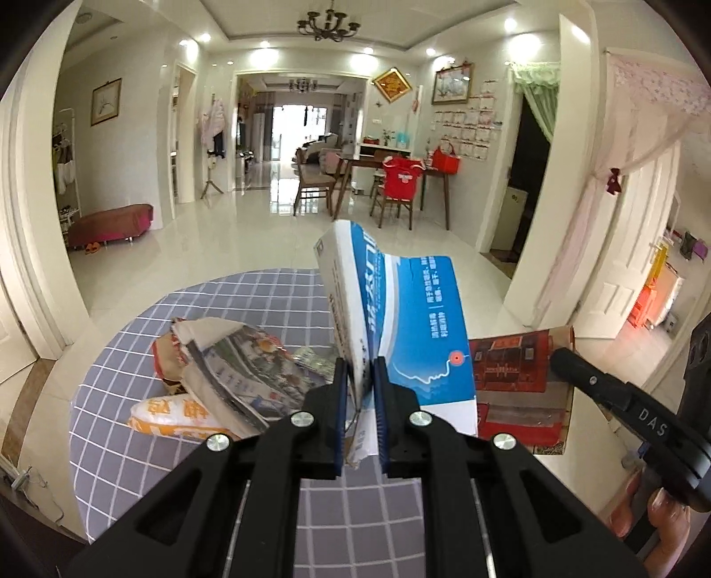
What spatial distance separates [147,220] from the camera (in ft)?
6.92

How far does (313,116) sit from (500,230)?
12.606 ft

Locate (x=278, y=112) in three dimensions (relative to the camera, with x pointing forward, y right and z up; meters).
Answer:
(4.048, -1.447, 3.374)

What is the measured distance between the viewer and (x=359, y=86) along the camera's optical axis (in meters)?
3.59

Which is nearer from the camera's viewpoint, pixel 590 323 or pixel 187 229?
pixel 590 323

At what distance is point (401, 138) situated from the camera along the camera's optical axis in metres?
3.83

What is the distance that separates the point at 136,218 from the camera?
191.7 centimetres

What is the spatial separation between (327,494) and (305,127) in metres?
5.33

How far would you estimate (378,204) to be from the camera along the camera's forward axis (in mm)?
3289

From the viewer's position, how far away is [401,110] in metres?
3.60

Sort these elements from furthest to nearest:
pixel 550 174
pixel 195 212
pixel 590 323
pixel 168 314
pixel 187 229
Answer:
pixel 195 212 → pixel 187 229 → pixel 590 323 → pixel 550 174 → pixel 168 314

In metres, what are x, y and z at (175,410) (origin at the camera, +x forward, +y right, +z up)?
(0.181, -0.157, -0.098)

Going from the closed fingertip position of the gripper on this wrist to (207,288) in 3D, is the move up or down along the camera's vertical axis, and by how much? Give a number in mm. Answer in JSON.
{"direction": "up", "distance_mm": 47}

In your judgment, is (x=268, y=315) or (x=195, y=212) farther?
(x=195, y=212)

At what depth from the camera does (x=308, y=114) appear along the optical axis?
4168 millimetres

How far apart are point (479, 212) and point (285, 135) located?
149.20 inches

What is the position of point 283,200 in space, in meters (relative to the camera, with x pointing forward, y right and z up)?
(3.434, -1.000, 1.283)

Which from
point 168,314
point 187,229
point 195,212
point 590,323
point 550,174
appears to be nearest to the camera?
point 168,314

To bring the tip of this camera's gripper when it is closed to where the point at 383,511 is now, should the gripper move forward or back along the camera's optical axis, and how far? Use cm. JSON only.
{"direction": "forward", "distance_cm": 4.0}

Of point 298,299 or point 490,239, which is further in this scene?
point 490,239

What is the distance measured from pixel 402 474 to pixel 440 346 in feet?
0.20

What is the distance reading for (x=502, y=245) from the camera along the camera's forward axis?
2690mm

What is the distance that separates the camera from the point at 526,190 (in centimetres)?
233.6

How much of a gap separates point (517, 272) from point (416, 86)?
3610 millimetres

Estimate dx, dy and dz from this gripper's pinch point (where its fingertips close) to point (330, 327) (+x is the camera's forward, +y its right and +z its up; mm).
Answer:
(246, -37, -8)

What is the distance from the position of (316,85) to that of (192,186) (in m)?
2.82

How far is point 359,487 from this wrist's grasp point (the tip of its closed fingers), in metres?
0.14
